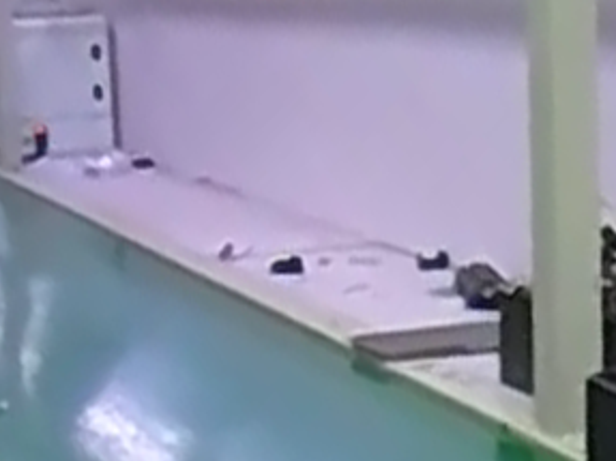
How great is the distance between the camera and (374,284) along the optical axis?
6.792ft

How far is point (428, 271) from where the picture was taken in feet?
6.893

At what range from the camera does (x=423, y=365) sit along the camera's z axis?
1571mm

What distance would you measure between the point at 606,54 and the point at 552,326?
11.20 inches

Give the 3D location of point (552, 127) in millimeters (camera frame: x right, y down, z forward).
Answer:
(180, -76, 1237)

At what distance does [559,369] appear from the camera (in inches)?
50.34

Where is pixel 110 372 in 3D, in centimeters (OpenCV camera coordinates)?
(-33.2, 23.9, 274.0)

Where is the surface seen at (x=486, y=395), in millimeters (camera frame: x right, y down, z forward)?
(159, 149, 1499)

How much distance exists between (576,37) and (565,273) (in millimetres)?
184

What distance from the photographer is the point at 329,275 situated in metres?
2.046

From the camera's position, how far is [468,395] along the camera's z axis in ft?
4.890

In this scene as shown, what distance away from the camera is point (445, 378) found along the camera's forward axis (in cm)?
150.9

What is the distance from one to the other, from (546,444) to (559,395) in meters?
0.039

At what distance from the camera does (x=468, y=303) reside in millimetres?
1856

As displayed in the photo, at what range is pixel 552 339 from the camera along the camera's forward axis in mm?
1273
